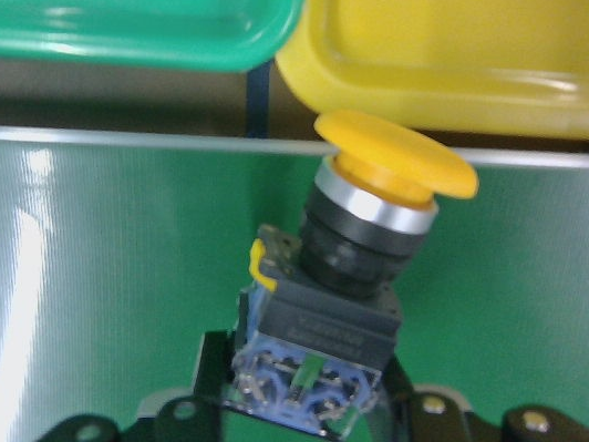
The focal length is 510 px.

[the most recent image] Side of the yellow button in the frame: right.
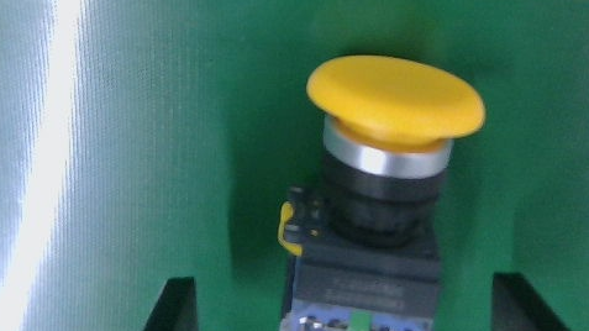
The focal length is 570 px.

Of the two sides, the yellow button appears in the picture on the right.
